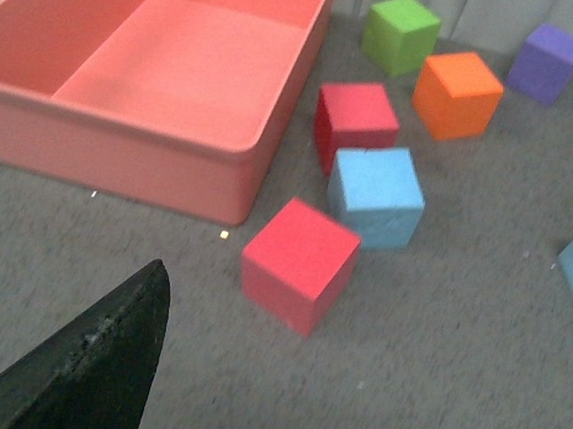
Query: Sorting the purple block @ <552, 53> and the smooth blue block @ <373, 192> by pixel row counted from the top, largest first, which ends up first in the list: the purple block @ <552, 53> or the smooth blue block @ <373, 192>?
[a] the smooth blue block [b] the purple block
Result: a
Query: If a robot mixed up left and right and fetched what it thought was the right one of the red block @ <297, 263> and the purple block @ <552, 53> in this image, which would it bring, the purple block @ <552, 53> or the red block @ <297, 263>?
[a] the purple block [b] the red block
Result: b
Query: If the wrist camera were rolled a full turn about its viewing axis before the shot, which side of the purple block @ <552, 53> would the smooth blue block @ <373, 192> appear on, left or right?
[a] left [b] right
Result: a
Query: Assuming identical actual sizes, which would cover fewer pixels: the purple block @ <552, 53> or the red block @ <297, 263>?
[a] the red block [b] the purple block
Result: b
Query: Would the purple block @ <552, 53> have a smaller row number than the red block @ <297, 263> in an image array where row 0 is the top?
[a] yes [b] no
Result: a
